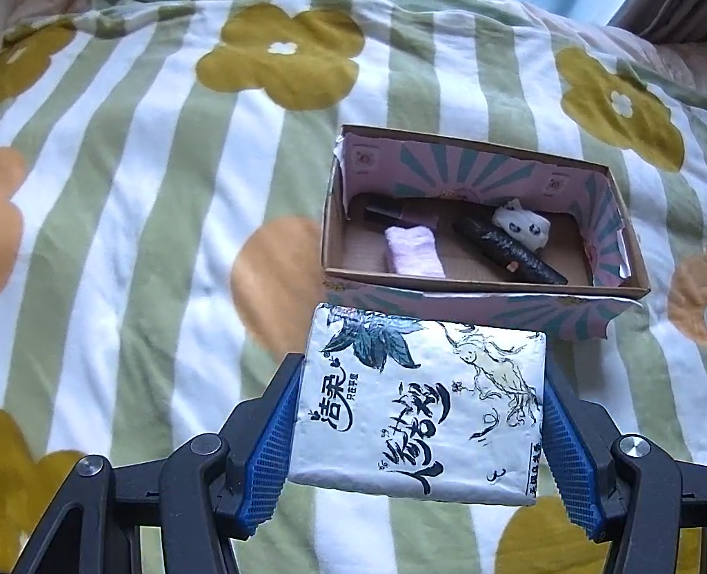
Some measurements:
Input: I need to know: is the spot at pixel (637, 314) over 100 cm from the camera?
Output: no
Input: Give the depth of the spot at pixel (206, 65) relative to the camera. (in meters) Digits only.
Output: 0.544
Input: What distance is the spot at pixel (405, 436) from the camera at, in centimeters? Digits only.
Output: 9.3
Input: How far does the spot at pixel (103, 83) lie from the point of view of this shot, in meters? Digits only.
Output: 0.539
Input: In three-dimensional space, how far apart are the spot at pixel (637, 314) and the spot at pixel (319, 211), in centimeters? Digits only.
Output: 41.4
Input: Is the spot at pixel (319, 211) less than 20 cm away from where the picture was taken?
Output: no
